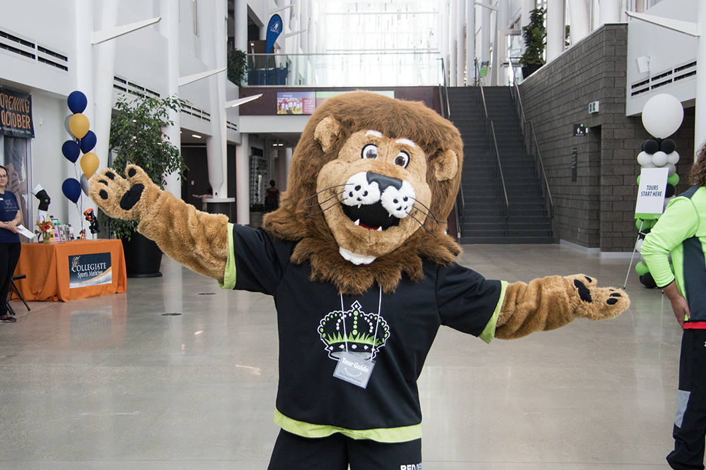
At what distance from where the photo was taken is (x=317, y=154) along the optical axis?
212 cm

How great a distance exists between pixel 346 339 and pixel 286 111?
2029 centimetres

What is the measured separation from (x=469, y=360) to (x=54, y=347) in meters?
3.35

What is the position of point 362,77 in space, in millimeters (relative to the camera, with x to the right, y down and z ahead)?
(291, -4775, 22013)

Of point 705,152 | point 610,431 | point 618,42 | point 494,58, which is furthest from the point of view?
point 494,58

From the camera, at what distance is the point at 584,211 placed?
13.9 m

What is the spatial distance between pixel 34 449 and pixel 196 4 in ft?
50.7

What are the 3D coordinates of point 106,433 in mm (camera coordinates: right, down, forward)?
(-1313, 1060, 3839)

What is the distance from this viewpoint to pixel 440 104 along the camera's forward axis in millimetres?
21013

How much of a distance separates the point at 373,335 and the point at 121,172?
859cm

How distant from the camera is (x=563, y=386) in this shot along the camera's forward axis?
4.84 meters

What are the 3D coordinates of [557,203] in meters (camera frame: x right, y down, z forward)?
(4.56, -0.71, 16.26)

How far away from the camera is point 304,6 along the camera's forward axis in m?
38.0

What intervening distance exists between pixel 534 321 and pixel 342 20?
53192 mm

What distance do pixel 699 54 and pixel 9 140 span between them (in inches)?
345

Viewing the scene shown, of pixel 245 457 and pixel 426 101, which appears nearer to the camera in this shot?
pixel 245 457

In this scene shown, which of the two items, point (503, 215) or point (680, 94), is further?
point (503, 215)

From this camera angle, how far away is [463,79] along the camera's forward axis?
1523 inches

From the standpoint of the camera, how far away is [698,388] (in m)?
2.93

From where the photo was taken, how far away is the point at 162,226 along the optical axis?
2029mm

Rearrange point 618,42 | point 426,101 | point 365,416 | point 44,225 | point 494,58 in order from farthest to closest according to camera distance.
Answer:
point 494,58
point 426,101
point 618,42
point 44,225
point 365,416

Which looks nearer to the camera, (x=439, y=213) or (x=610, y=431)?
(x=439, y=213)

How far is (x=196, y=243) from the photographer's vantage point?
2048mm
